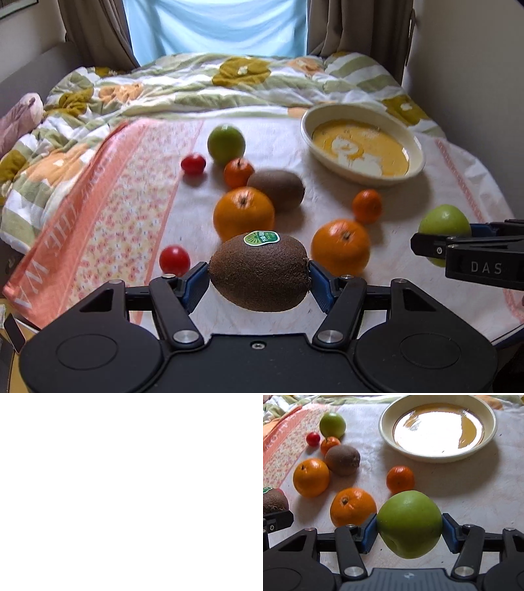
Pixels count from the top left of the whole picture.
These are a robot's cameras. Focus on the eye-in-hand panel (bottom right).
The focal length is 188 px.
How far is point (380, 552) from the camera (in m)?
0.206
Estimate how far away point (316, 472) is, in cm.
24.7
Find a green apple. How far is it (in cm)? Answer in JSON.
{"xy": [409, 524], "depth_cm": 11.4}
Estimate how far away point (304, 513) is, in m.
0.253
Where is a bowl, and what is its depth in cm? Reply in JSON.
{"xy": [438, 458], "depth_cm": 24.0}
